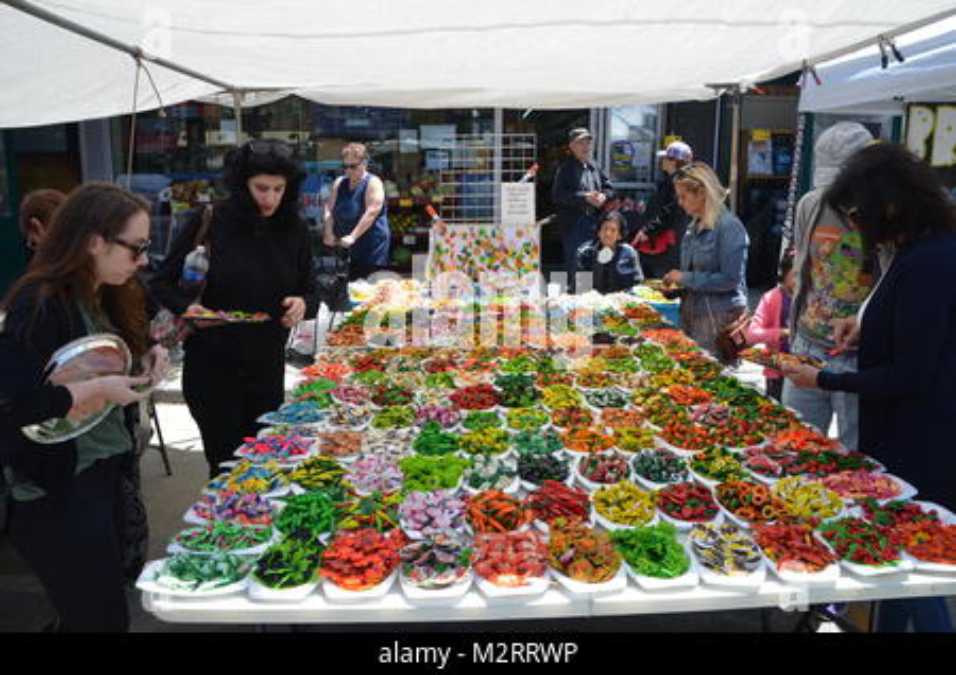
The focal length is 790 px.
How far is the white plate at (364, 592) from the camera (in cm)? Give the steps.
Opposite edges: (321, 589), (394, 581)
Actual size ≈ 17.1 cm
Size in the image = √((394 − 321)² + (589 − 581)²) = 73 px
Distance = focal length × actual size / size in the image = 790 × 17.1 / 73 = 185.1 cm
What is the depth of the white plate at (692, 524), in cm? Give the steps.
Opposite edges: (658, 516), (723, 516)
Actual size ≈ 18.0 cm
Size in the image = 723 − 658 = 65 px
Distance = focal length × actual size / size in the image = 790 × 18.0 / 65 = 218.8 cm
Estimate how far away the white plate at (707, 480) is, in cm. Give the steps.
Opposite edges: (688, 470), (720, 483)
Actual size ≈ 10.8 cm
Size in the image = √((720 − 688)² + (483 − 470)²) = 35 px
Distance = focal length × actual size / size in the image = 790 × 10.8 / 35 = 243.8 cm
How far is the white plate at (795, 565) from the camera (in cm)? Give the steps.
Opposite edges: (767, 567), (838, 564)
Actual size ≈ 17.1 cm
Size in the image = √((838 − 767)² + (567 − 564)²) = 71 px
Distance = focal length × actual size / size in the image = 790 × 17.1 / 71 = 190.3 cm
